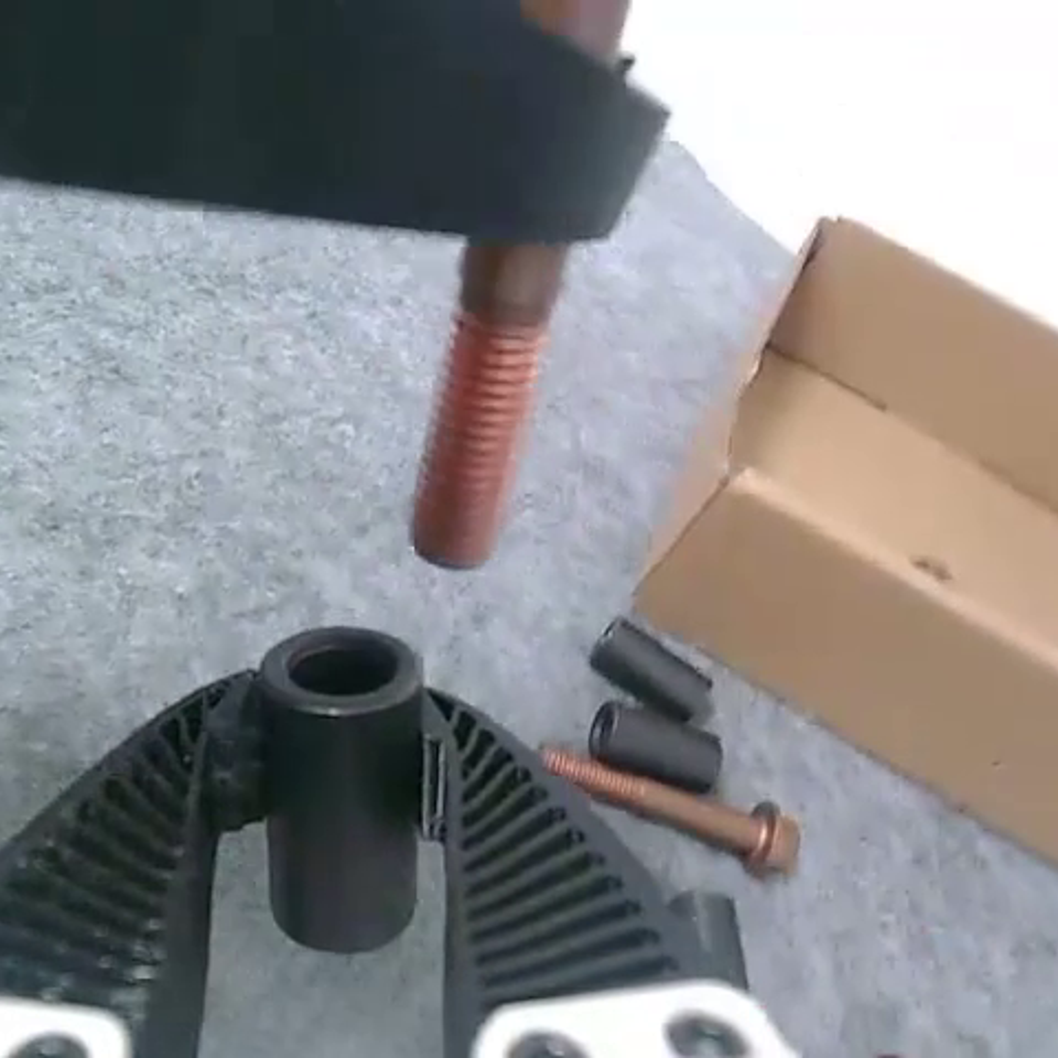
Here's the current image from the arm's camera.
What is the longest dimension of the black sleeve located at 340,796? Roughly is fine. Say it as you would aloud.

Four centimetres

Is the black sleeve located at 340,796 more than 3 centimetres in width? Write 1 for yes and 0 for no.

0

How far does the camera sit from the black sleeve located at 340,796? Roughly is fine. Say it as you would aloud.

Twelve centimetres

